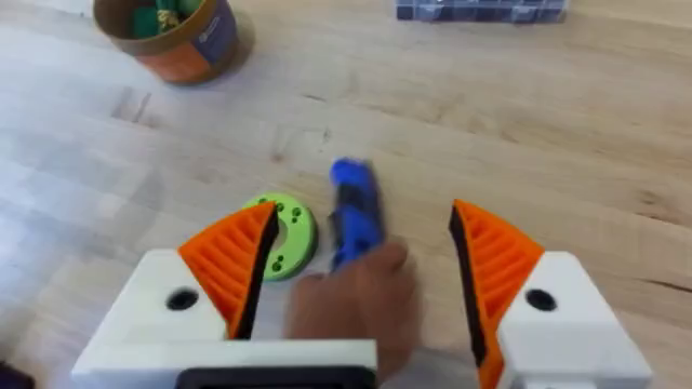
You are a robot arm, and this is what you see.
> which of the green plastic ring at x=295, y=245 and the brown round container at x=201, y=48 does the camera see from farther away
the brown round container
